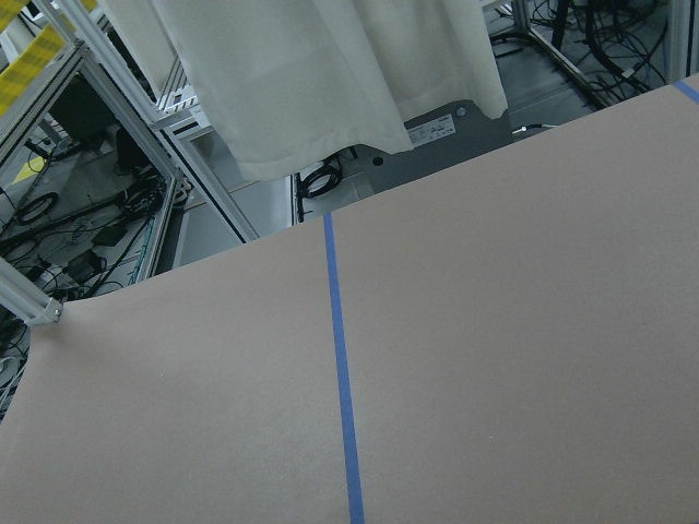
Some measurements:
The range from the camera to the point at (280, 88) is 109.2 centimeters.
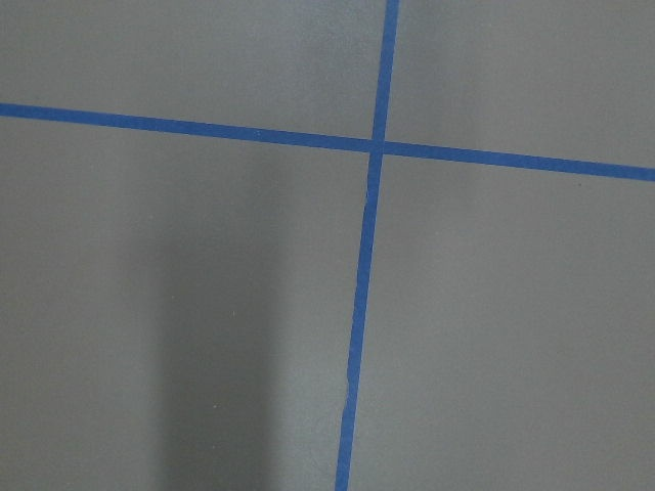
The range from the camera to the point at (167, 406) is 37.8 centimeters.
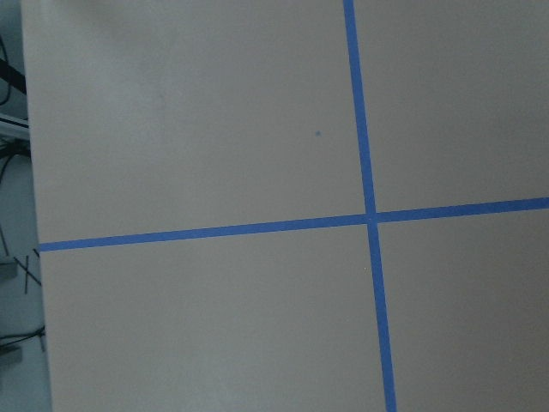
The range from the camera to the point at (209, 386) is 43.5 centimeters.
